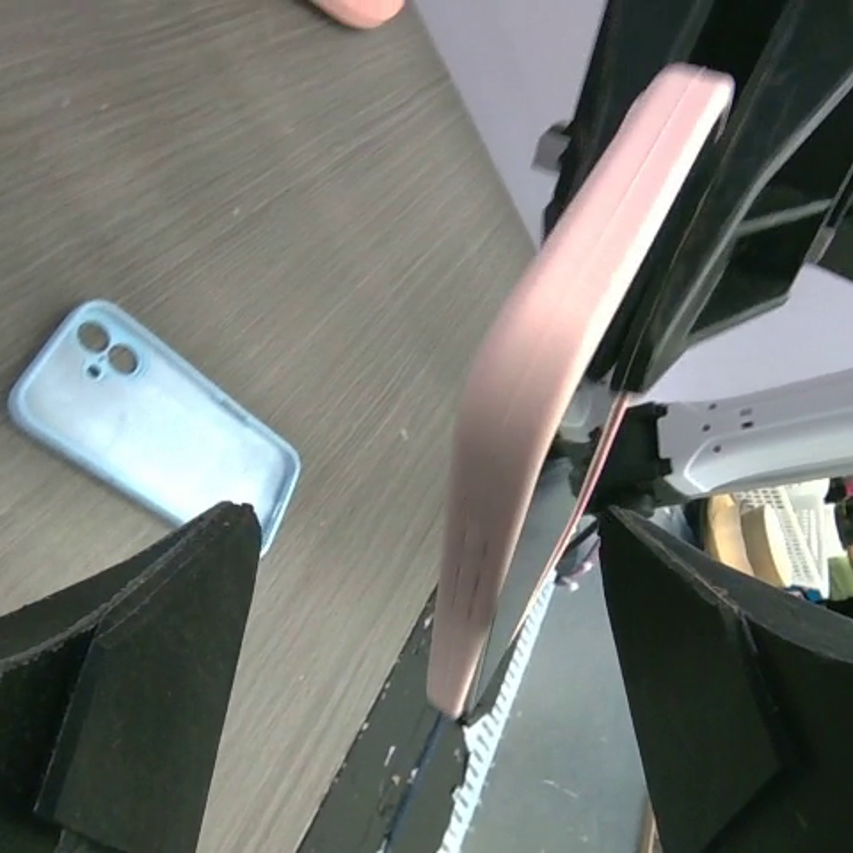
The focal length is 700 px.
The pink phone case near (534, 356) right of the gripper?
Yes.

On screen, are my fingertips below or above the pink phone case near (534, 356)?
Below.

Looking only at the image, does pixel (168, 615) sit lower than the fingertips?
Yes.

